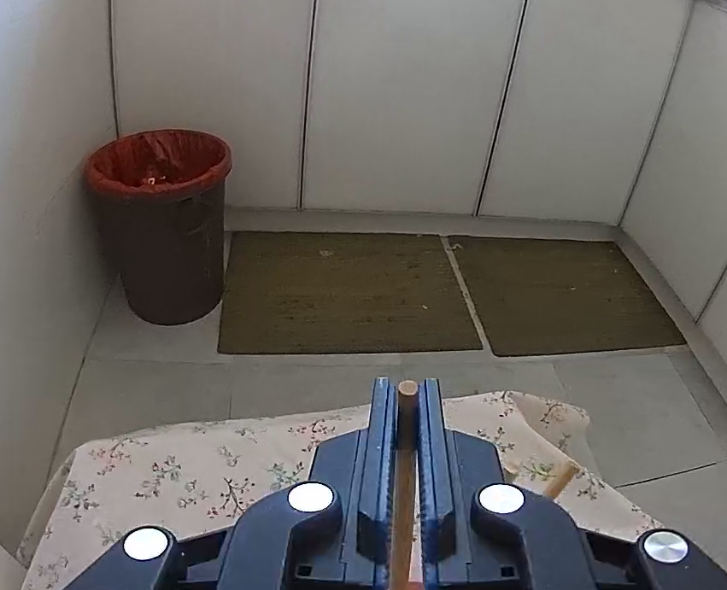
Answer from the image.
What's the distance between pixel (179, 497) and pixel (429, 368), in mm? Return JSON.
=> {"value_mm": 590}
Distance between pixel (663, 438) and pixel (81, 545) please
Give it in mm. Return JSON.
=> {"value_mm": 919}
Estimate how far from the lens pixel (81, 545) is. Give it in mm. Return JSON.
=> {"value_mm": 376}
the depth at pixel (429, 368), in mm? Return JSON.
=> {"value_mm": 943}
